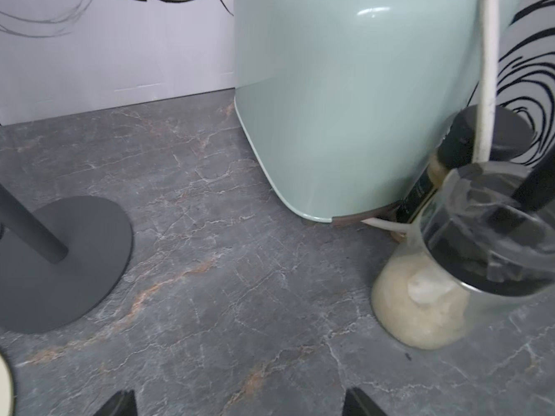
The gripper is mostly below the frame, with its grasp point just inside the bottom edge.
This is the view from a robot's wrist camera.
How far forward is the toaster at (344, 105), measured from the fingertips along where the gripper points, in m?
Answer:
approx. 0.125 m
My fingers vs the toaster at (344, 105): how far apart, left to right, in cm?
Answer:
6.3 cm to the right
